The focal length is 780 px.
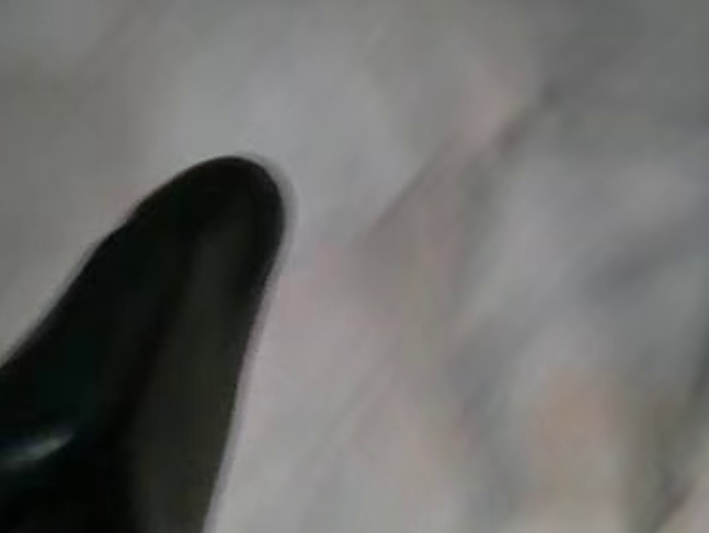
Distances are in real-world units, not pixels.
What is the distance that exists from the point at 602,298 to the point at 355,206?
0.885 ft

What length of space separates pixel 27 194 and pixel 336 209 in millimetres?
314

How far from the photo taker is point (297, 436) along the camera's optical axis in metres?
0.68

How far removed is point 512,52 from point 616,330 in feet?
1.04

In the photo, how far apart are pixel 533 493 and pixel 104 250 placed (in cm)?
69.9

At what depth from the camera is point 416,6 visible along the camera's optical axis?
2.719ft

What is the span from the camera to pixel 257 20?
31.89 inches

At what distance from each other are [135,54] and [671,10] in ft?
2.02

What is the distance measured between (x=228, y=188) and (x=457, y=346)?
0.67 meters

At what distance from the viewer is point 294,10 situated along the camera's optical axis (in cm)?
81.4

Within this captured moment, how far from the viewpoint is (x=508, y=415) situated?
0.74 metres

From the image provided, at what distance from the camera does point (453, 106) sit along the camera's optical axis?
2.636 ft

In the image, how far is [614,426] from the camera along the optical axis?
755 mm

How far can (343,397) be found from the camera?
70.6 cm

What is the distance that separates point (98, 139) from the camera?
795mm

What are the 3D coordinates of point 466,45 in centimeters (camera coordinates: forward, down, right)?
(82.2, -24.1, 12.2)

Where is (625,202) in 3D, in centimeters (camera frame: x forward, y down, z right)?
(80.6, -6.8, 28.9)

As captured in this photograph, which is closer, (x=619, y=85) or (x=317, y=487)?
(x=317, y=487)

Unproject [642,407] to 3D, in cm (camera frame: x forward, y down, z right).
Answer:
(76.6, 14.0, 28.7)

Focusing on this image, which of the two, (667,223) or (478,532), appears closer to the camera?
(478,532)
